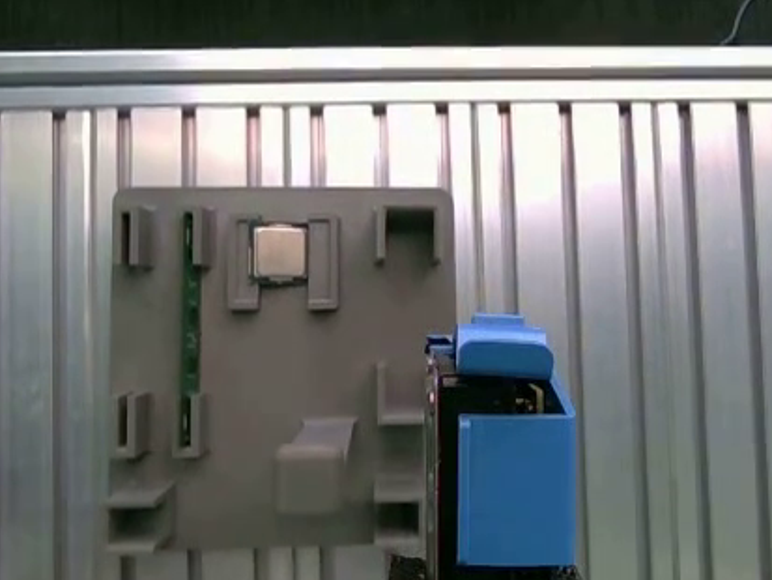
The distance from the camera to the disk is eleven centimetres.
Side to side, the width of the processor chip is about three centimetres.
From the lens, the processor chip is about forty-four centimetres away.
